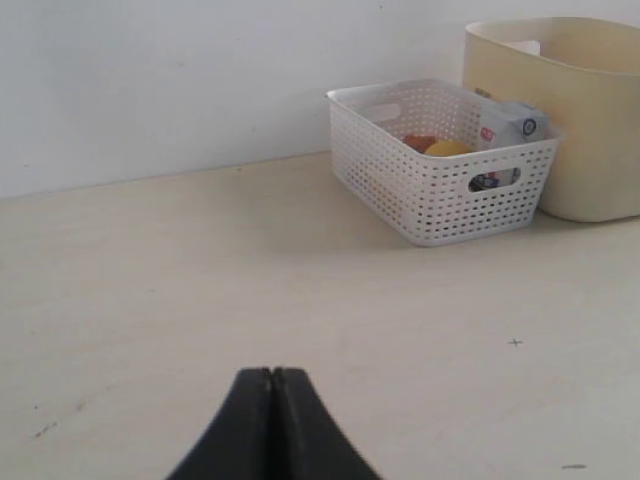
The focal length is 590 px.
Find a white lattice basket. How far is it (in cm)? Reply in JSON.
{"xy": [440, 161], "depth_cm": 48.7}
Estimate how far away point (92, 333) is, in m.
0.45
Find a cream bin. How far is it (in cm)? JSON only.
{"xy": [579, 110], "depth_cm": 52.1}
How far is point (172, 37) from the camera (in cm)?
61.9
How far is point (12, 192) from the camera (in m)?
0.65
